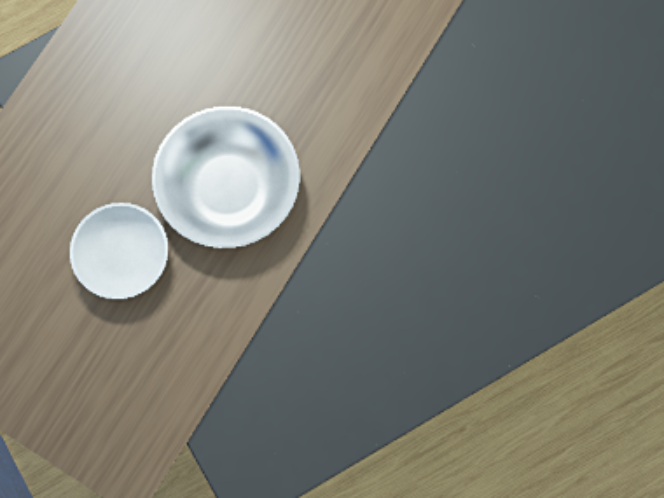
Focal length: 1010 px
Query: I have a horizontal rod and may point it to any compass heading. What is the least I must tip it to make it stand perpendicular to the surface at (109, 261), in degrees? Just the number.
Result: 89
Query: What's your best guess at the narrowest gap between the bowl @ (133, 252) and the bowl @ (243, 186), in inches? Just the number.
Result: 0.4
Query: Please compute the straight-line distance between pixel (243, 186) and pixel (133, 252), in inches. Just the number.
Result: 5.4
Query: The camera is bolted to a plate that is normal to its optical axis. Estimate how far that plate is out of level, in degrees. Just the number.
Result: 14
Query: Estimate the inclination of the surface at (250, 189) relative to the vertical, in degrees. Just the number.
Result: 90
